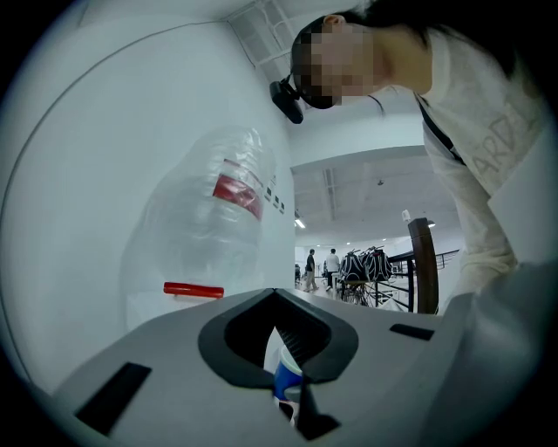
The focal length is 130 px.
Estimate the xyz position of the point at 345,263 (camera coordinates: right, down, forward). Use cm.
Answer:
(116.5, 68.8, 206.9)

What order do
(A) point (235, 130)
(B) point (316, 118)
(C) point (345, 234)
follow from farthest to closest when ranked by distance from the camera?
(C) point (345, 234)
(B) point (316, 118)
(A) point (235, 130)

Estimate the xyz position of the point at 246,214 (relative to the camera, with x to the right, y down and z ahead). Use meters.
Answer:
(-0.075, -0.021, 0.303)

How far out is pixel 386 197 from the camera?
3578 mm

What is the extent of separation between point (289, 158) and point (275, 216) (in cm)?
98.8

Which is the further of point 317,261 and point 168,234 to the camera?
point 317,261

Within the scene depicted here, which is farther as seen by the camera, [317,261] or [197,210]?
[317,261]

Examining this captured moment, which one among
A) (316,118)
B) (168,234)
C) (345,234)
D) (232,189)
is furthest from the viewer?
(345,234)

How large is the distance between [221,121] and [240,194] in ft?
1.700

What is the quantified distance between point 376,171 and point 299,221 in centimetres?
320.9

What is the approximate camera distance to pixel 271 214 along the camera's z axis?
98.5cm

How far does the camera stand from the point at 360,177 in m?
3.108

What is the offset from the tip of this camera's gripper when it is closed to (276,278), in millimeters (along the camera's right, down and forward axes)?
(-18, 381, 869)

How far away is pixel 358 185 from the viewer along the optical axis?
3.372m

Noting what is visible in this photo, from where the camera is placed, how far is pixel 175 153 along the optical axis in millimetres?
336

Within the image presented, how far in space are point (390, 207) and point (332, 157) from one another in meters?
4.177

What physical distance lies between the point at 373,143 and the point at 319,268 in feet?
17.272

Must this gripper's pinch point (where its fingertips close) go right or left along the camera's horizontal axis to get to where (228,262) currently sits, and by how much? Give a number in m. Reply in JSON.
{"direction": "left", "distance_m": 0.108}

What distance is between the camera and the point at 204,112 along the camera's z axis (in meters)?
0.424

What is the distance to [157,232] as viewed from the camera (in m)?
0.218

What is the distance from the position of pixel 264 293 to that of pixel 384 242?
276.30 inches

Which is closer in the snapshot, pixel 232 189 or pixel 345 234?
pixel 232 189

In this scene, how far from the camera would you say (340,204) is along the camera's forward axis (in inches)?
170.45

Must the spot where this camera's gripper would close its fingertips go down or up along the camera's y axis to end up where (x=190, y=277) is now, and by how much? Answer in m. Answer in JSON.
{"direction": "down", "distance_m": 0.048}

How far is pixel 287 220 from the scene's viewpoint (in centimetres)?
129.8

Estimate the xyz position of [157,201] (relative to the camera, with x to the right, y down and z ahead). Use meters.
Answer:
(-0.284, -0.052, 0.243)

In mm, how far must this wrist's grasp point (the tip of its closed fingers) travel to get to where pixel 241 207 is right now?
224
